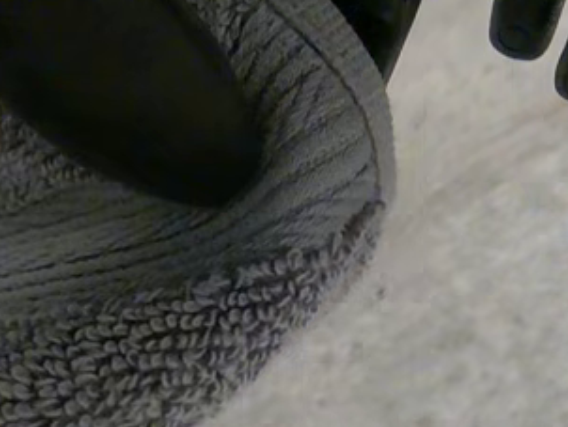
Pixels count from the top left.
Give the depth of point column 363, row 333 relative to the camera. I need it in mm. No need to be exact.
669
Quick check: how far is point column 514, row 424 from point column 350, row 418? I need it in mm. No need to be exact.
138
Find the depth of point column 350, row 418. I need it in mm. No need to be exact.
638
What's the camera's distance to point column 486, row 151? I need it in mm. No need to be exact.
713
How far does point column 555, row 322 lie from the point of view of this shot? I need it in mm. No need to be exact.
625
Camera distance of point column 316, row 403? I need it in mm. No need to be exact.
652
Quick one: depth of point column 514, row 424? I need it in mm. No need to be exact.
598
